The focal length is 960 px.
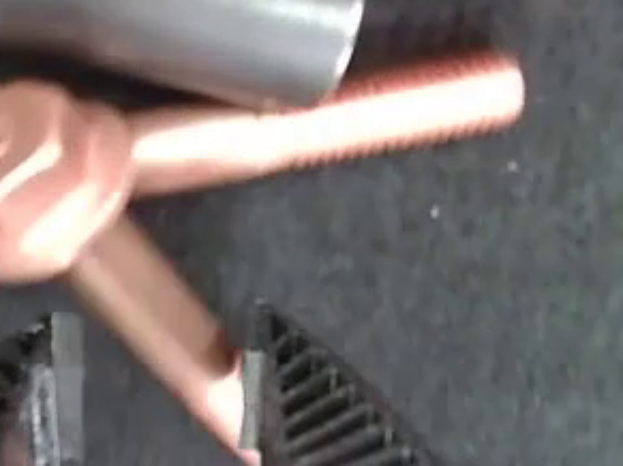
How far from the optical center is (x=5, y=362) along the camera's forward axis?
0.364ft

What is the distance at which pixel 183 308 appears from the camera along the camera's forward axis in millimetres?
126

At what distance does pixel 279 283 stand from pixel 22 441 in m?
0.042

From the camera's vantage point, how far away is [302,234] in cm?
12.9

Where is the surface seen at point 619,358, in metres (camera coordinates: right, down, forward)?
(0.042, 0.017, 0.142)

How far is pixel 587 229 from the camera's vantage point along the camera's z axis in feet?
0.431

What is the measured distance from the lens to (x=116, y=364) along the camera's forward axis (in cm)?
13.8

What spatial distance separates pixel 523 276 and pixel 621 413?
0.028m

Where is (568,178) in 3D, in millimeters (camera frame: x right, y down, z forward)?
(32, -7, 128)

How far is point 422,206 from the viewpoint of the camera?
129 millimetres

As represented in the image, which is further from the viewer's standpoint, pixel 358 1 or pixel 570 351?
pixel 570 351

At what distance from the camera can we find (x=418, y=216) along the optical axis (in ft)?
0.424

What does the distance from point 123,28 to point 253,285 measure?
44 millimetres

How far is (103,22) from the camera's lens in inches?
4.03

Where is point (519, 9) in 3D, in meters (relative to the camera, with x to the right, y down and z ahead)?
(0.024, -0.026, 0.117)

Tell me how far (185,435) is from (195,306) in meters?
0.027

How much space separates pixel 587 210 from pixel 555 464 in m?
0.043

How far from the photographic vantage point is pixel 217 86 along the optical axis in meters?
0.109
